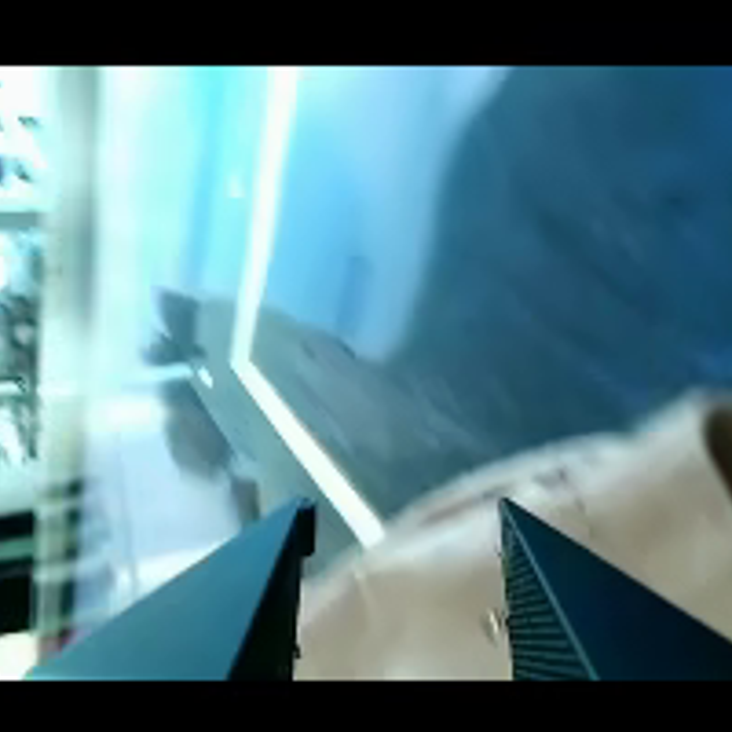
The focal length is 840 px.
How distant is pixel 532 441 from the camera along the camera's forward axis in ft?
0.95

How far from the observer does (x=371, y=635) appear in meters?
0.35

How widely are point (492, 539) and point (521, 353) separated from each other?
0.220ft

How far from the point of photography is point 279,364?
0.41 m

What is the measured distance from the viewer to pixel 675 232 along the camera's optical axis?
0.25 m

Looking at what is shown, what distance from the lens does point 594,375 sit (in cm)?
27.2

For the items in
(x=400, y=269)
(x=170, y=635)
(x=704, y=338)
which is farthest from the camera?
(x=400, y=269)

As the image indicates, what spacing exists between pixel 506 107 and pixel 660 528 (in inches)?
5.84

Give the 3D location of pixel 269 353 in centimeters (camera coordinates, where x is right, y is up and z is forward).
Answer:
(-4.8, 0.6, 41.2)

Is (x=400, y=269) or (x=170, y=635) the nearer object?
(x=170, y=635)

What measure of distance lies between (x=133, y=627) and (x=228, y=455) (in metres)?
0.34

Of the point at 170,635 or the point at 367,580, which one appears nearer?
the point at 170,635

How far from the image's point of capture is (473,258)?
12.16 inches

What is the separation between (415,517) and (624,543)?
0.09 meters

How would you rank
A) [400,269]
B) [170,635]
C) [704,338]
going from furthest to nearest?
1. [400,269]
2. [704,338]
3. [170,635]

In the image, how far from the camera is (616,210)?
26.6 centimetres

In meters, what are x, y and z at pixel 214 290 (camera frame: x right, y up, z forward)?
(-0.082, 0.041, 0.454)

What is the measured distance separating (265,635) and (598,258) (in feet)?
0.60

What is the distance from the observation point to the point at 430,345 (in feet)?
1.07

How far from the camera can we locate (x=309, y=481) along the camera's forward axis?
1.278ft

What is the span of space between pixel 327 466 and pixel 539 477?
0.12 m

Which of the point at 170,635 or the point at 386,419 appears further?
the point at 386,419

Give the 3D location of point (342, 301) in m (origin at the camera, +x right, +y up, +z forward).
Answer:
(-0.010, 0.028, 0.367)
